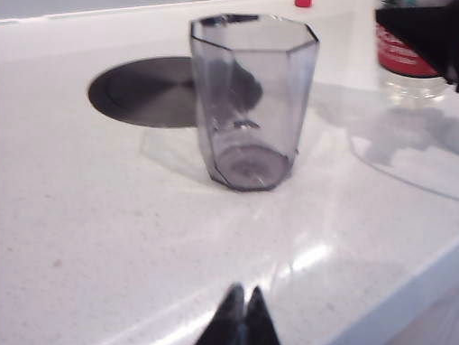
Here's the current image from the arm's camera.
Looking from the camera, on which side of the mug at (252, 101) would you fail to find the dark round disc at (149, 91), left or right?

right

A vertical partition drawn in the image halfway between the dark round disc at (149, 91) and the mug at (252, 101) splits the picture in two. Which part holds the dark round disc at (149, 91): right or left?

left

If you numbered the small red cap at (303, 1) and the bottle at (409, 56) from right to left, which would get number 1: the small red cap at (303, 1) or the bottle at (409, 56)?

the bottle

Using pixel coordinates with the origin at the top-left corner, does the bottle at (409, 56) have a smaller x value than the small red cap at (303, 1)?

no

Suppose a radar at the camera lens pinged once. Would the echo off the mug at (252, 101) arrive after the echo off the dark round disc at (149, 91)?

no

